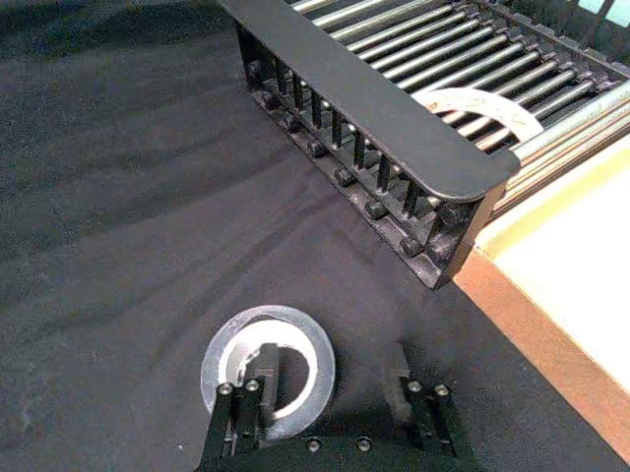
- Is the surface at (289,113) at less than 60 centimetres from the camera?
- Yep.
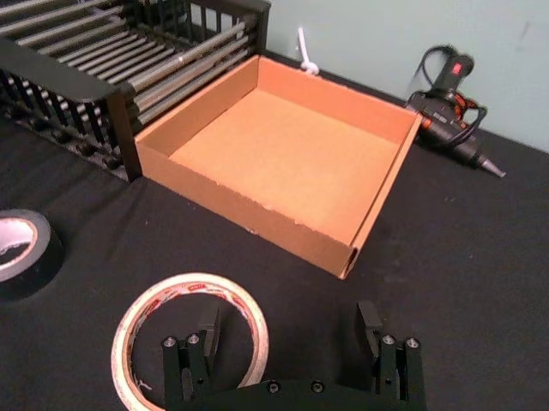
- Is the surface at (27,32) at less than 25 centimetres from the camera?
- Nope.
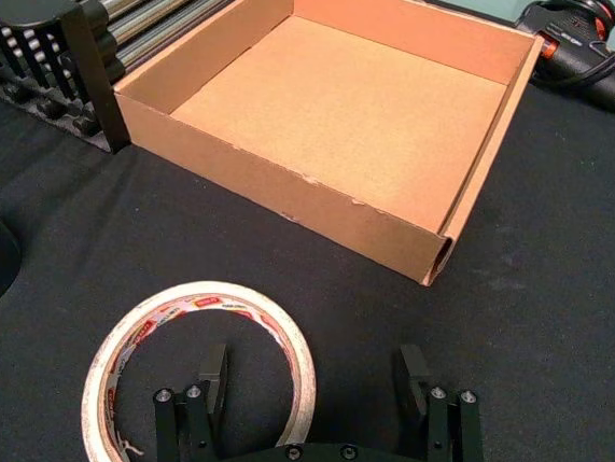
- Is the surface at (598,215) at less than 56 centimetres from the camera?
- Yep.
